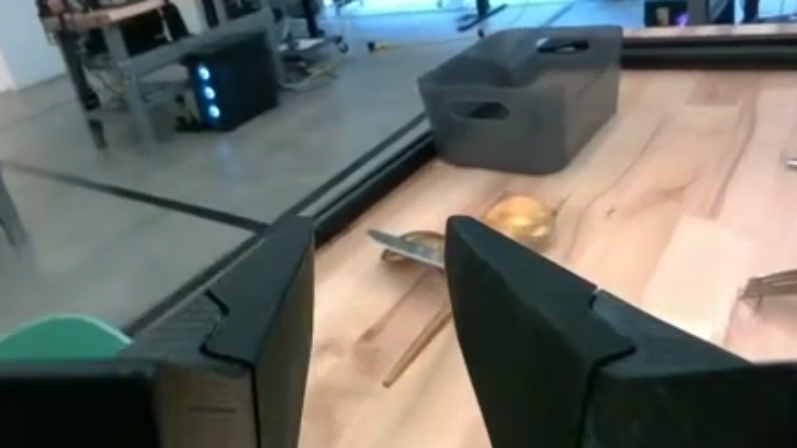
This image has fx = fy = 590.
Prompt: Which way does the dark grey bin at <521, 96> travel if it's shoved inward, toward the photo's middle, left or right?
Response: left

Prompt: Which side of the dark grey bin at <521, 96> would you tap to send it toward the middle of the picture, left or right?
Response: right

